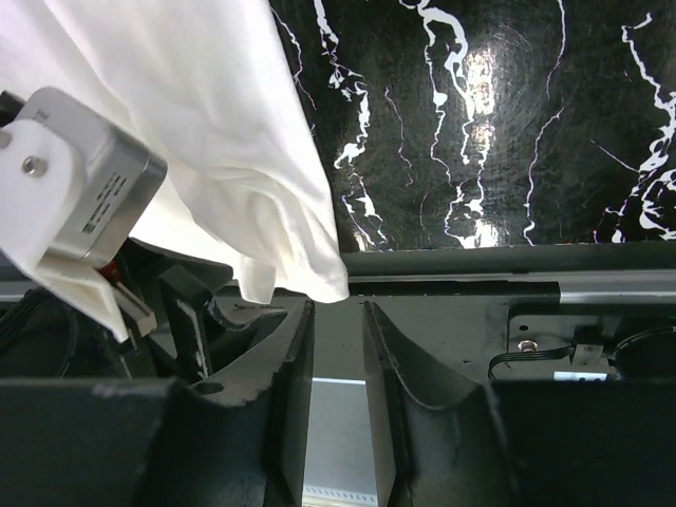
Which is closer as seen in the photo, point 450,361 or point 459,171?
point 459,171

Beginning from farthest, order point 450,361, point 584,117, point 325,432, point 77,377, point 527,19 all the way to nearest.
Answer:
point 325,432 → point 450,361 → point 584,117 → point 527,19 → point 77,377

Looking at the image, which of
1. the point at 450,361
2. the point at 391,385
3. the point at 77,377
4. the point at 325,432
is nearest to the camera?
the point at 391,385

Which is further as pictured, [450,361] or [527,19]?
[450,361]

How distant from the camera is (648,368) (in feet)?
0.835

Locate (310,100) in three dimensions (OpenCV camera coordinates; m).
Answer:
(-0.018, -0.085, 0.224)

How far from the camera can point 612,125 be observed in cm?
20.0

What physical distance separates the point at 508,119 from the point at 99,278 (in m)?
0.196

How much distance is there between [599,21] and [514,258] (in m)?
0.141

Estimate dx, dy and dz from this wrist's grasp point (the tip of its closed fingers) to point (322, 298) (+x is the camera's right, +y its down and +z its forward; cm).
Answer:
(-1.1, 0.8, 13.1)

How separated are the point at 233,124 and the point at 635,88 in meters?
0.200

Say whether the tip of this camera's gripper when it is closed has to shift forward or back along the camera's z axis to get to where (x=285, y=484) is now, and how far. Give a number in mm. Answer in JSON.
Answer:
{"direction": "back", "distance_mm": 65}

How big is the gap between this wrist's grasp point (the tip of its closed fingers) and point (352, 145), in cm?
12.2

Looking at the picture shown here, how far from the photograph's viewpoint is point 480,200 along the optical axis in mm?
244

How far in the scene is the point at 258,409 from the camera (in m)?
0.060

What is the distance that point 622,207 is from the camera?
0.748 feet

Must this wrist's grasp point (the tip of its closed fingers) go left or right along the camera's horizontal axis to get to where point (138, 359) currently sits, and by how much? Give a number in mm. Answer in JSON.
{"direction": "left", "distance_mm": 75}

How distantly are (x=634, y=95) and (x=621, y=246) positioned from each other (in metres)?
0.095

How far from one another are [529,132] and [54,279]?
0.705 ft

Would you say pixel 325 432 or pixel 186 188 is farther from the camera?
pixel 325 432

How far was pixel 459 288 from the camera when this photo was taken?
301 mm

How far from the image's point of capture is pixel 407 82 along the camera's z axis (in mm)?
207

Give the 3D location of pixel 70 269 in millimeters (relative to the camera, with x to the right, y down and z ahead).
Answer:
(-85, 4, 128)

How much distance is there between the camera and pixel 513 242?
260mm

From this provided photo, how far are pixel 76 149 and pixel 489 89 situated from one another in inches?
6.99

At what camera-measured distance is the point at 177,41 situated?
20.6cm

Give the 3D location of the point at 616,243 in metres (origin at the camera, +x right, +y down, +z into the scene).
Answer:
(0.164, -0.009, 0.245)
